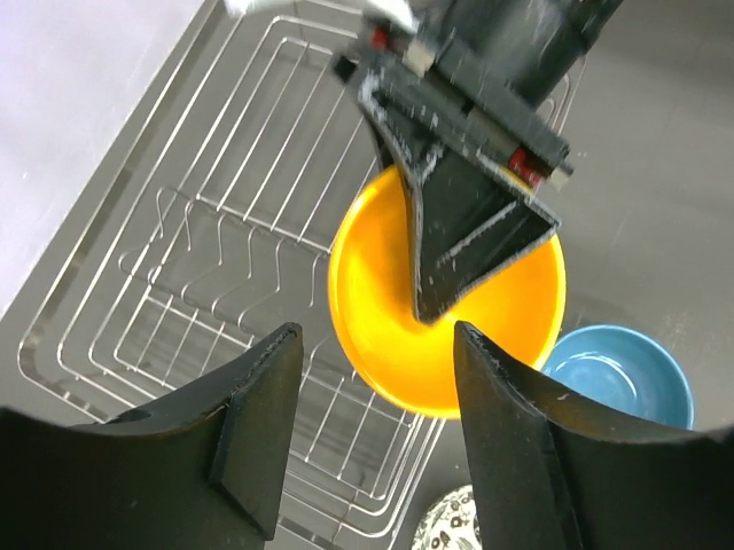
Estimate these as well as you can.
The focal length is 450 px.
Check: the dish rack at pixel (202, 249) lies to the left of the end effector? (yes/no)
Yes
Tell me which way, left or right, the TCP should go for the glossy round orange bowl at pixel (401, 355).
I'd say right.
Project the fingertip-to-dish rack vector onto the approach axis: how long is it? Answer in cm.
The dish rack: 22.4 cm.
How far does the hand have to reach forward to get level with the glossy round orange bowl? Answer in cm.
That'd be 3.8 cm.
